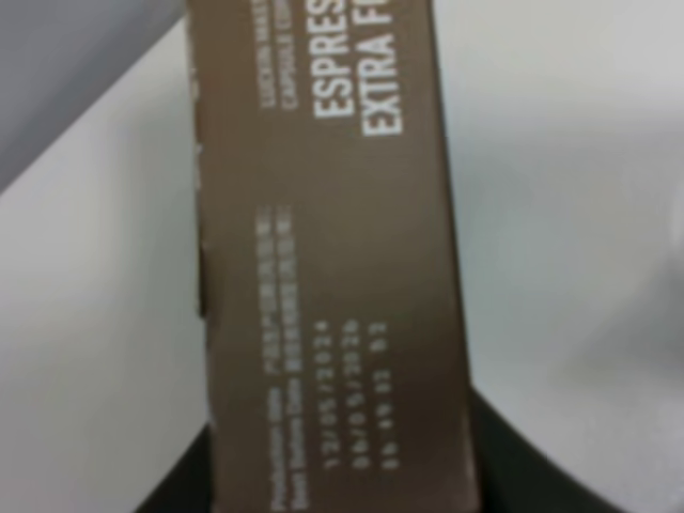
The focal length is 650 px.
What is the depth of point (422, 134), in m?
0.08
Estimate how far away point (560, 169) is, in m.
0.14
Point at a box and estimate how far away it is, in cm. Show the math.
Pixel: (331, 289)
Edges: (203, 265), (454, 248)
Span in the image = √((454 - 203)² + (265 - 248)²) = 252 px
Real span ≈ 3.1 cm
Depth = focal length × real span / span in the image = 650 × 3.1 / 252 = 8.0 cm
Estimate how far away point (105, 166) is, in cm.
16.2
